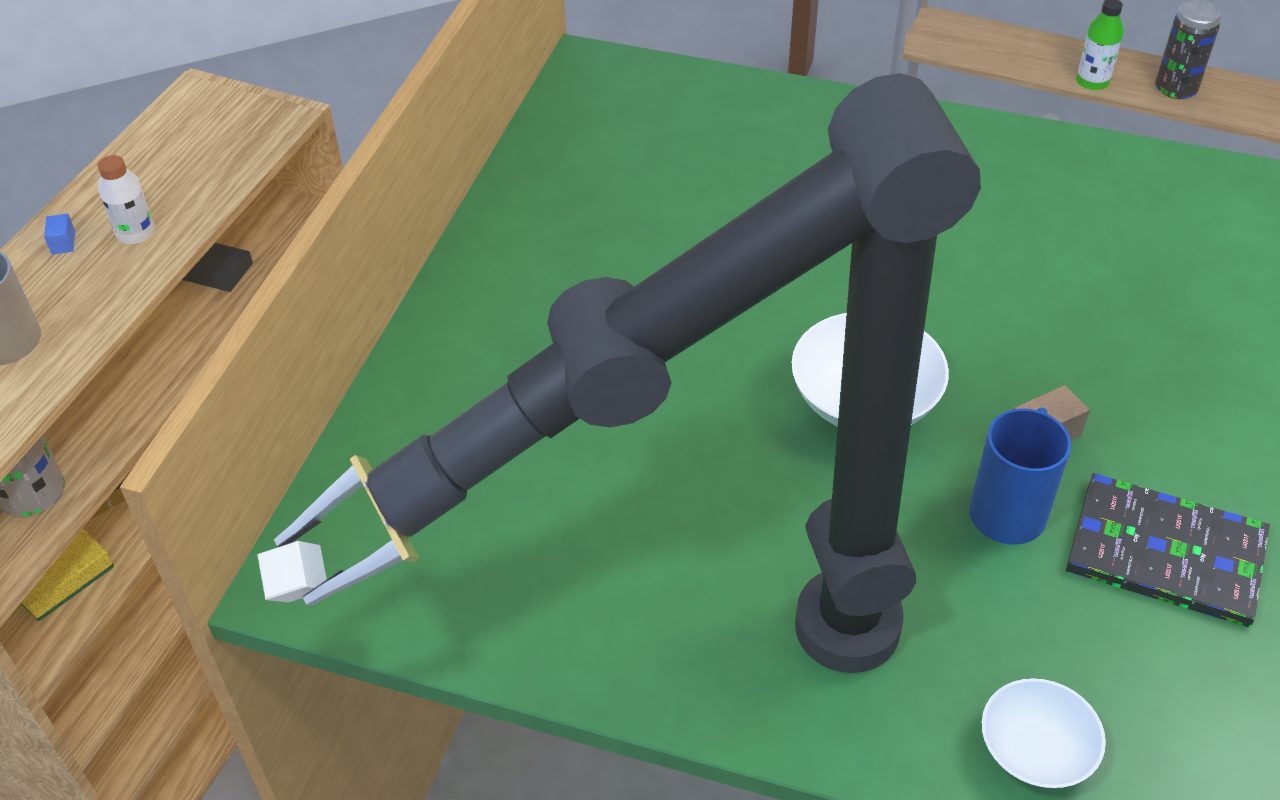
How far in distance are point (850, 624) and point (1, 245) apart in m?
2.324

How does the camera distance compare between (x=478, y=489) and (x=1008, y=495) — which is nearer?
(x=1008, y=495)

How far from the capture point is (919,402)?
152.3 cm

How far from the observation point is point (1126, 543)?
4.599ft

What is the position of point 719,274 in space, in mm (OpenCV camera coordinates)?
(53, -84, 976)

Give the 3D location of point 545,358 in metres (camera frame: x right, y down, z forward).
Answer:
(-0.068, -0.030, 1.043)

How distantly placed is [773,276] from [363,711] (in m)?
1.079

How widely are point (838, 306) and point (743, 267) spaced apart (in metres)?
0.692

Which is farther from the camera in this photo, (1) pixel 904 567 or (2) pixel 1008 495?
(2) pixel 1008 495

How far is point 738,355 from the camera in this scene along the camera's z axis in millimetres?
1594

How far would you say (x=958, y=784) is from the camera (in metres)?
1.254

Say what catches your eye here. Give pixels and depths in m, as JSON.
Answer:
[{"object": "cube", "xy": [291, 571], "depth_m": 1.080}, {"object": "mug", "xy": [1014, 489], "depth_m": 1.360}]

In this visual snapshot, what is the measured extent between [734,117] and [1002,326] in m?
0.473

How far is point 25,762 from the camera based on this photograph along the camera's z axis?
1.874 m

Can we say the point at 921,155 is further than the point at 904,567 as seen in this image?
No

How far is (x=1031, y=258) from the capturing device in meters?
1.690

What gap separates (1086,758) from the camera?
1.253m

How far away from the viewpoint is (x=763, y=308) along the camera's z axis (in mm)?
1641
